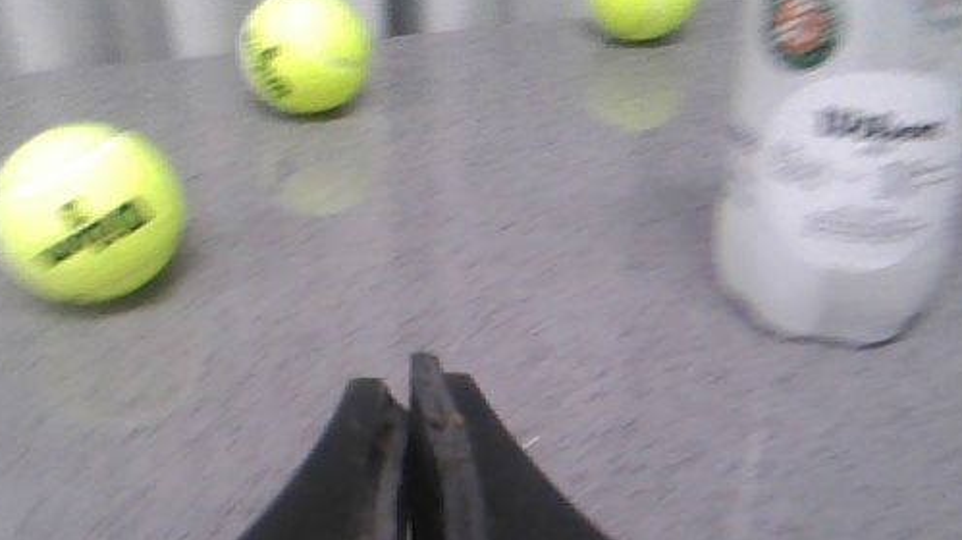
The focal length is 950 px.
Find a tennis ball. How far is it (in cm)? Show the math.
Location: (83, 218)
Edge pixels: (65, 300), (105, 123)
Size in the image = √((105 − 65)² + (300 − 123)²) = 181 px
Physical size ≈ 6.5 cm
Depth = focal length × physical size / size in the image = 950 × 6.5 / 181 = 34.1 cm
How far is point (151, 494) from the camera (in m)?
0.274
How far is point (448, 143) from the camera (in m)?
0.482
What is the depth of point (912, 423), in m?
0.293
